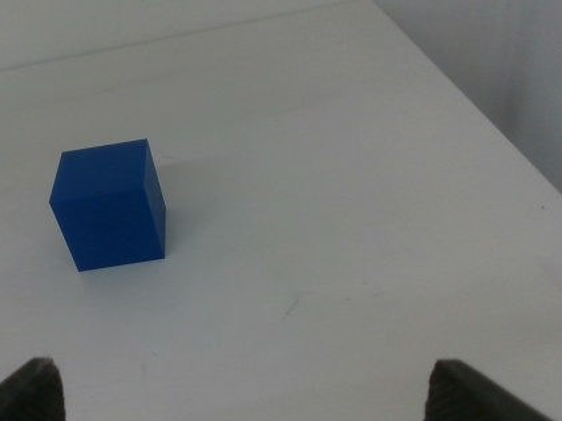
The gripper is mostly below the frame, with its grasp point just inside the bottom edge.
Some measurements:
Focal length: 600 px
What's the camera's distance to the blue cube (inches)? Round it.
12 inches
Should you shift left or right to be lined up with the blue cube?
left
